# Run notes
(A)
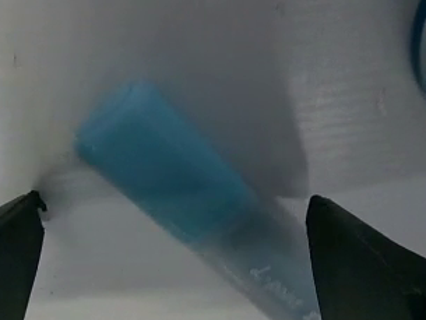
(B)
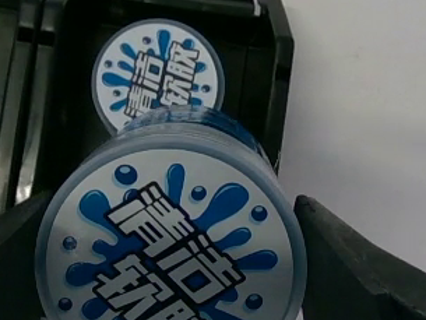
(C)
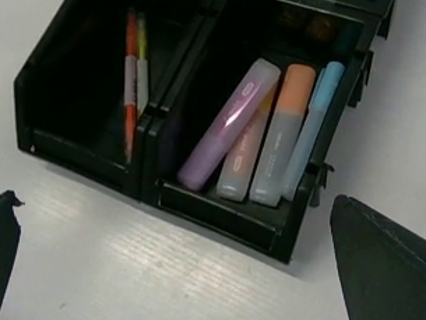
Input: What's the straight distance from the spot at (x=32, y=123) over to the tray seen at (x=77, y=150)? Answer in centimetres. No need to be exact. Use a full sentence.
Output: The direct distance between the spot at (x=32, y=123) and the tray seen at (x=77, y=150) works out to 5 cm.
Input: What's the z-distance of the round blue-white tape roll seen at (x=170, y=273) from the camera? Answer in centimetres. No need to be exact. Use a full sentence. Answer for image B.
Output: The round blue-white tape roll seen at (x=170, y=273) has a depth from the camera of 12 cm.
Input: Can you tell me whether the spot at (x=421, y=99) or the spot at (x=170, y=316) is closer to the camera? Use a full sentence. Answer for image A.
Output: Weighing the spot at (x=421, y=99) against the spot at (x=170, y=316) for camera distance, the nearer is the spot at (x=421, y=99).
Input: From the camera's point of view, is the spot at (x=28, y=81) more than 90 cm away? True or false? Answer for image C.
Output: False.
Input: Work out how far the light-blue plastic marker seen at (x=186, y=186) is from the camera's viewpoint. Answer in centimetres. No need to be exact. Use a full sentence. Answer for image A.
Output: The light-blue plastic marker seen at (x=186, y=186) is at a depth of 13 cm.
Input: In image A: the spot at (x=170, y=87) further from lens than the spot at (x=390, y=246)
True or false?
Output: True.
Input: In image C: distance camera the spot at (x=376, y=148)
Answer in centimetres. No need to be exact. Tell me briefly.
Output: The depth of the spot at (x=376, y=148) is 43 cm.
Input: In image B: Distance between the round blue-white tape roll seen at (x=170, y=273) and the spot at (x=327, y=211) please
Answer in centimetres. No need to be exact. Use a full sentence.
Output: A straight line from the round blue-white tape roll seen at (x=170, y=273) to the spot at (x=327, y=211) would be 4 cm long.
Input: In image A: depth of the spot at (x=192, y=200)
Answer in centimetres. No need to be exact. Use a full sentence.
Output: Seen from the camera, the spot at (x=192, y=200) lies at a depth of 13 cm.
